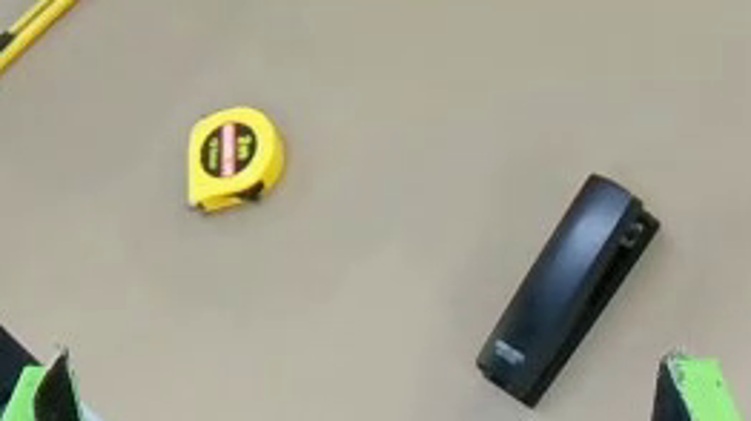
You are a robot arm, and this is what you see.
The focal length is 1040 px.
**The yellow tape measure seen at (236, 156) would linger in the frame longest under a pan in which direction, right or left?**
Left

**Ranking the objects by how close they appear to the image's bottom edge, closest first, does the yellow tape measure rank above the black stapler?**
No

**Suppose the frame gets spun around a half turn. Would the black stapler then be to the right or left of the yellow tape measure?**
Left

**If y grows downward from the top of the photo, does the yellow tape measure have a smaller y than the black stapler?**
Yes

